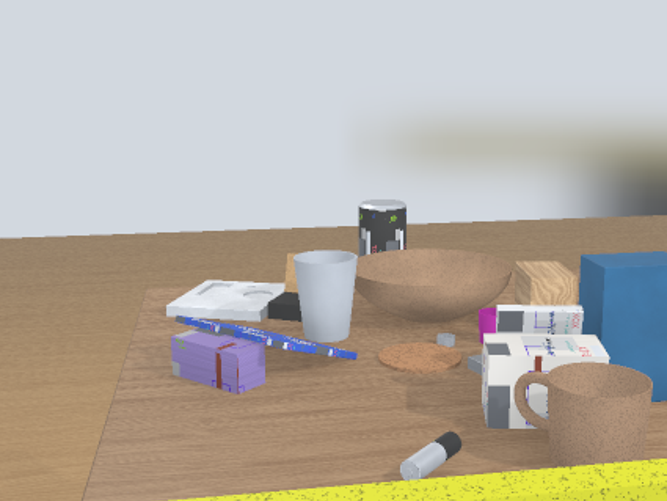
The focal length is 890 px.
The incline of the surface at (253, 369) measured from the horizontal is 90 degrees.
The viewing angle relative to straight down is 78 degrees.
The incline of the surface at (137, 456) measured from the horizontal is 0 degrees.
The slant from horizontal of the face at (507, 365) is 90 degrees.
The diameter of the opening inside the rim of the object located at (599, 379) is 7.9 centimetres.
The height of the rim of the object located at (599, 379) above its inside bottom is 6.4 centimetres.
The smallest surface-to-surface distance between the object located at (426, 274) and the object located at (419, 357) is 4.7 centimetres.
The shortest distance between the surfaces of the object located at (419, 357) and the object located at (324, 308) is 6.3 centimetres.
